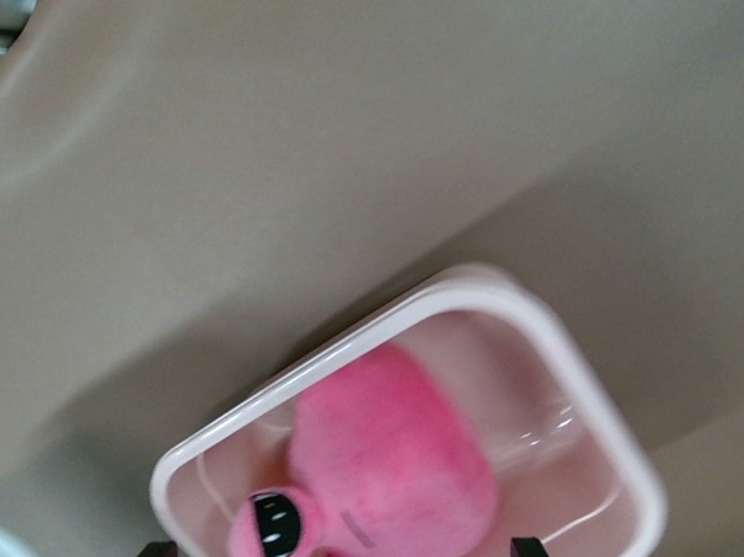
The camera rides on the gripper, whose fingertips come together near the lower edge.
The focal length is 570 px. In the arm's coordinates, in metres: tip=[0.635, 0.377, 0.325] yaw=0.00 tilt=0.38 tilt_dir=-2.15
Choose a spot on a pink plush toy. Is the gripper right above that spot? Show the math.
Pink plush toy: at (390, 495)
Where the gripper would land: (443, 275)
Error right in the picture ≈ -0.022 m
Error up in the picture ≈ -0.128 m
Picture right, in the arm's axes = (cos(yaw), sin(yaw)) = (cos(0.00), sin(0.00)) = (1.000, 0.000)
Picture up, in the arm's axes = (-sin(yaw), cos(yaw)) = (0.000, 1.000)
Move = error right · picture right + error up · picture up = -0.022 · (1.000, 0.000) + (-0.128) · (0.000, 1.000) = (-0.022, -0.128) m
Target = tip + move = (0.635, 0.377) + (-0.022, -0.128) = (0.613, 0.249) m
Distance to move = √((-0.022)² + (-0.128)²) = 0.130 m
Lined up (within 0.02 m)? 0.130 ≥ 0.02, so no
